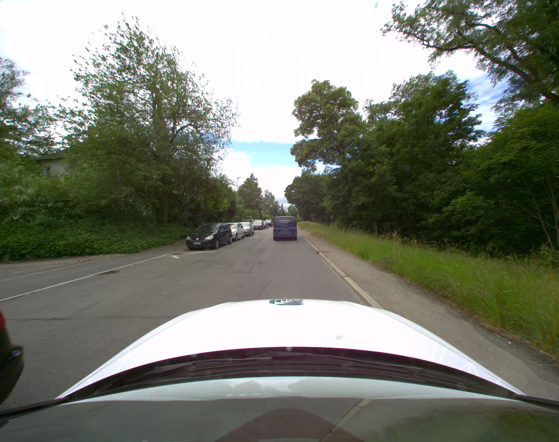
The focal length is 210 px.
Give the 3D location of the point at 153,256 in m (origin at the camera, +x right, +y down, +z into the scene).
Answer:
(-5.73, 1.61, 9.24)

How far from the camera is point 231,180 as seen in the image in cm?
2063

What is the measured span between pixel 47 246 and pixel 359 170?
17.5m

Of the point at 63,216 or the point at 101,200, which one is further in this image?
the point at 101,200

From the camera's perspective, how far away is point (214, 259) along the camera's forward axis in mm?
8381

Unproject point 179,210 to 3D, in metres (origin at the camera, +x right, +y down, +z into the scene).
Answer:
(-8.45, -0.78, 16.97)

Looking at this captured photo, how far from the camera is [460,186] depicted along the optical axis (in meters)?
12.8

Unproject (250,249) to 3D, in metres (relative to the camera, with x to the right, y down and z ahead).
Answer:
(-1.79, 1.58, 11.18)

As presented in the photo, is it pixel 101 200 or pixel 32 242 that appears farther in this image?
pixel 101 200

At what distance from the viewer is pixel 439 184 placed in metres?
13.6

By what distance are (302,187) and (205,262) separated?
29453mm

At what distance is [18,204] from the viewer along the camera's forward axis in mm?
9249

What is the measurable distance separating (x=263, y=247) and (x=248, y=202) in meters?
55.0

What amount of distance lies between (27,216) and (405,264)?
14973 mm

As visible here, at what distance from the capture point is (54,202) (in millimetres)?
10204

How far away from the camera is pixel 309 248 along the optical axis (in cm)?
1104

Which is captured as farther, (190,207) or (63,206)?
(190,207)

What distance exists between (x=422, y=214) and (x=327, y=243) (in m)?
8.41

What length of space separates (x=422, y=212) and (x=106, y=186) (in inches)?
805

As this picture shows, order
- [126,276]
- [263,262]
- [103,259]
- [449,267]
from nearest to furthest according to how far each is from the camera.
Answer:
[449,267] < [126,276] < [263,262] < [103,259]

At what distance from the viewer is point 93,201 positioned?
10674 mm

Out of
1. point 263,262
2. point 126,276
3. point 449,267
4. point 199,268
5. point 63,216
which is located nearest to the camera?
point 449,267

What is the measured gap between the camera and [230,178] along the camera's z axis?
67.5 ft
